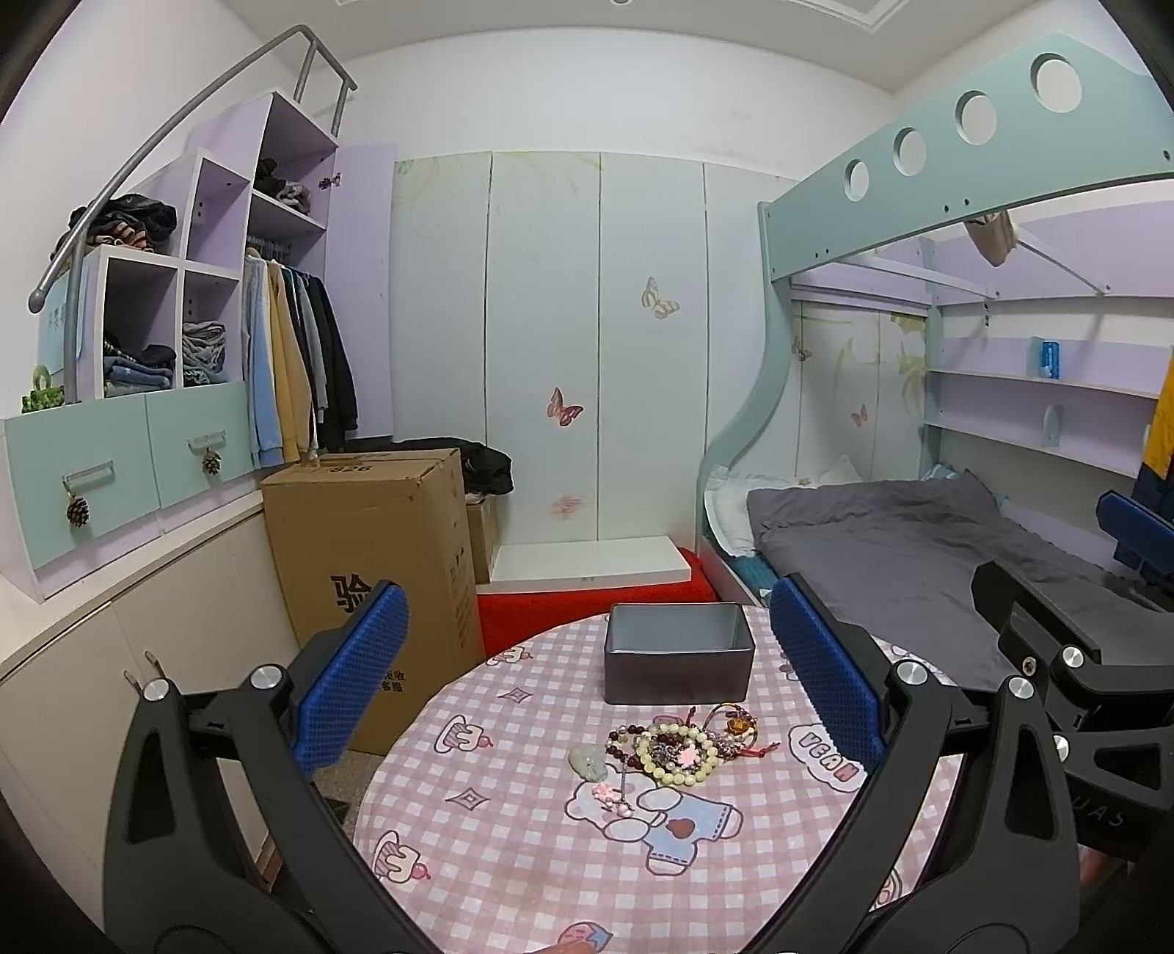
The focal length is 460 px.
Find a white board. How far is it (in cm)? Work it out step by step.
Pixel: (654, 312)
Edge pixels: (599, 350), (706, 351)
Span in the image = sqrt((706 - 599)**2 + (351 - 350)**2) = 107 px
Physical span ~ 38.4 cm
Distance = focal length * physical span / span in the image = 460 * 38.4 / 107 = 165.1 cm
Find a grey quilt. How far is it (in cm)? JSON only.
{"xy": [890, 555], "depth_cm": 105.7}
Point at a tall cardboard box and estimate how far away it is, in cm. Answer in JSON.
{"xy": [348, 521], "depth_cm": 86.2}
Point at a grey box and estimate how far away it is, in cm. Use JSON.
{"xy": [666, 654], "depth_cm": 38.2}
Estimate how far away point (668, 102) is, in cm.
139.1
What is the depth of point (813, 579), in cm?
102.1
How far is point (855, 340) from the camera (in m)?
1.60
